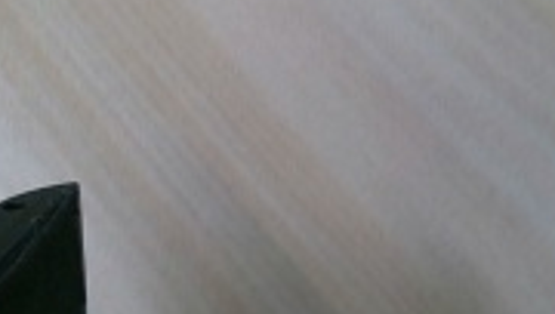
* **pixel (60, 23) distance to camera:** 144 millimeters
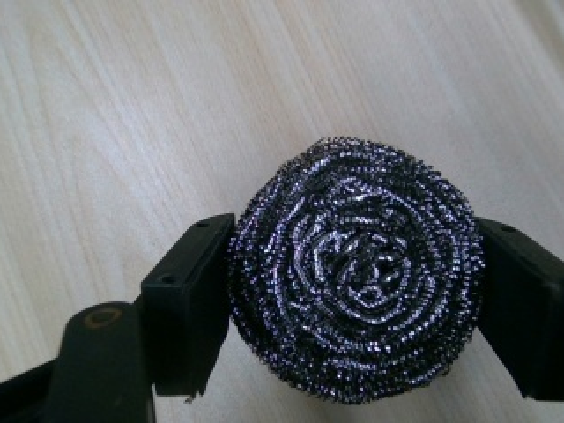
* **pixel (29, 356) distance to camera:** 130 millimeters
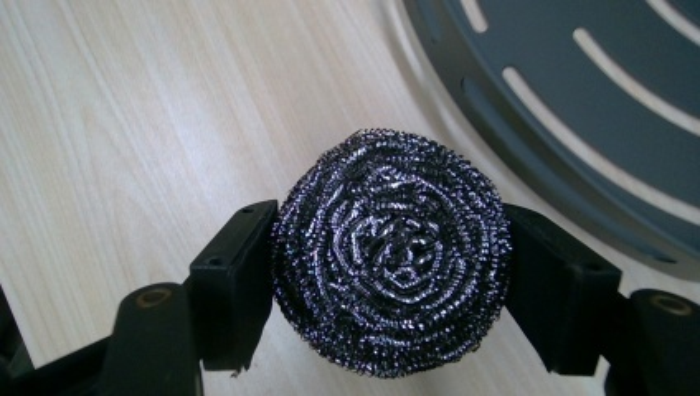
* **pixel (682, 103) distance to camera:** 170 millimeters
